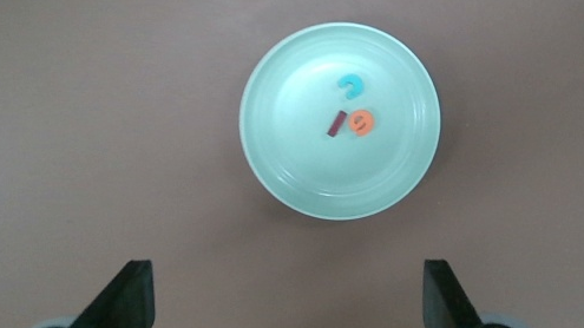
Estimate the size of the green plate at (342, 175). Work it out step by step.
Physical size ≈ 19.8 cm
Edges: (240, 121), (440, 121)
Size in pixels = 440 − 240 = 200 px
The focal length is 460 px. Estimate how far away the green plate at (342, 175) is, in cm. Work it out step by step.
Depth = focal length × physical size / size in pixels = 460 × 19.8 / 200 = 45.5 cm
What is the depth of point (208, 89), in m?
0.47
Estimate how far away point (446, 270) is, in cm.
13.9
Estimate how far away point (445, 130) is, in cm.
47.8
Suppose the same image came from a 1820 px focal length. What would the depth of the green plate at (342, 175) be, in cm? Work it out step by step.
Depth = focal length × physical size / size in pixels = 1820 × 19.8 / 200 = 180.2 cm
